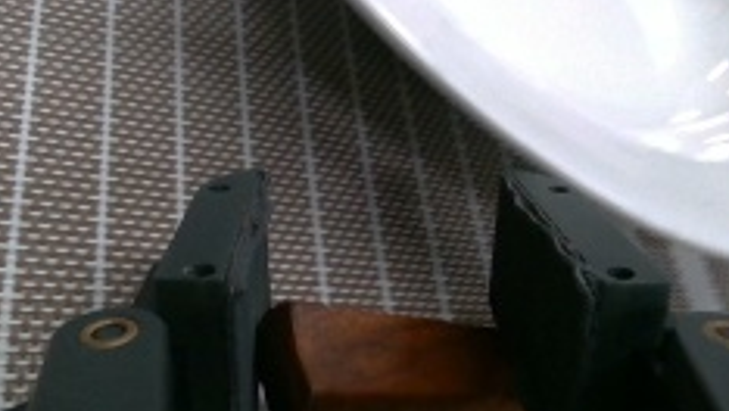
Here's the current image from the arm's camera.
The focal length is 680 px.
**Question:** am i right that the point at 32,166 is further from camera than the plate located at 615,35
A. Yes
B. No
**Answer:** B

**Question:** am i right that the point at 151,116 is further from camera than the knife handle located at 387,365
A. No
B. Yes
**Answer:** B

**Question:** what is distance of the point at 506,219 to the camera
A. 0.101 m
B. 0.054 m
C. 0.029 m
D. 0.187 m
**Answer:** A

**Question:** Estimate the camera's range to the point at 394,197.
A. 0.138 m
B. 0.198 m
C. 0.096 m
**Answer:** A

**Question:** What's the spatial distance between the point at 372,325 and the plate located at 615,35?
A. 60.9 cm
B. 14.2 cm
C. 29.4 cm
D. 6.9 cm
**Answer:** B

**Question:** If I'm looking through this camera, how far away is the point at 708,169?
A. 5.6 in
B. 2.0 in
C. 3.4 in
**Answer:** A

